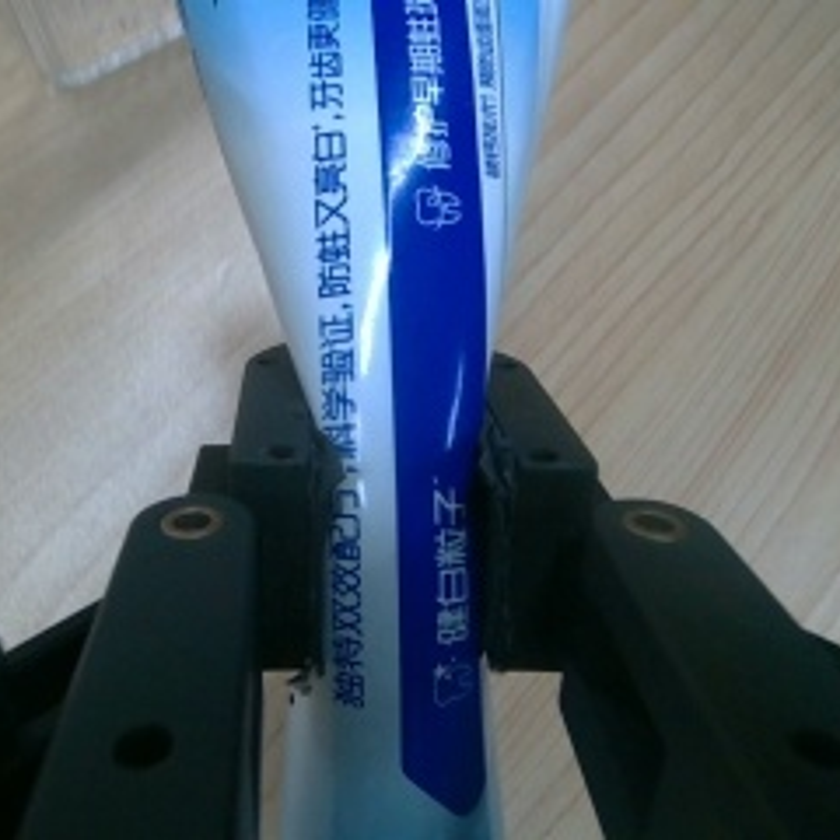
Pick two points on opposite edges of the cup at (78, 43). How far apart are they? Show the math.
True size: about 3.5 cm
Edges: (29, 43), (169, 43)
Apparent size = 169 - 29 = 140 px
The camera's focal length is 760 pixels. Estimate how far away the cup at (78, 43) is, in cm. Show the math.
Depth = focal length * true size / apparent size = 760 * 3.5 / 140 = 19.0 cm
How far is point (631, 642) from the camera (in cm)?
6.6
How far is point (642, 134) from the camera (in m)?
0.204
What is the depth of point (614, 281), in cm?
19.4
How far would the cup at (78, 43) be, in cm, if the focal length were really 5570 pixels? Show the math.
Depth = focal length * true size / apparent size = 5570 * 3.5 / 140 = 139.2 cm
